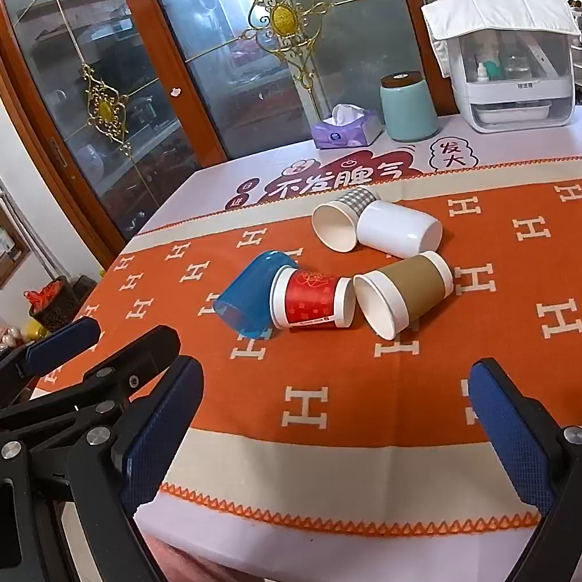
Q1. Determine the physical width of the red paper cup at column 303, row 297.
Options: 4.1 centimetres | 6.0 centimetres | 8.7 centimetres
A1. 6.0 centimetres

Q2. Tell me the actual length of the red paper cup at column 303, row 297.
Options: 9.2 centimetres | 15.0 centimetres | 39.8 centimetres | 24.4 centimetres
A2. 9.2 centimetres

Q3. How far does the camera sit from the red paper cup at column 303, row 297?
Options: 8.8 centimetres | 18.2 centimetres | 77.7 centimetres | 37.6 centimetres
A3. 37.6 centimetres

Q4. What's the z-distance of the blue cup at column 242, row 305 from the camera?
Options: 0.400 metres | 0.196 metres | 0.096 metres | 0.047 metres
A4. 0.400 metres

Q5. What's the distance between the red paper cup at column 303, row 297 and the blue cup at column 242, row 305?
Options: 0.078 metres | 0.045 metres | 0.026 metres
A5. 0.078 metres

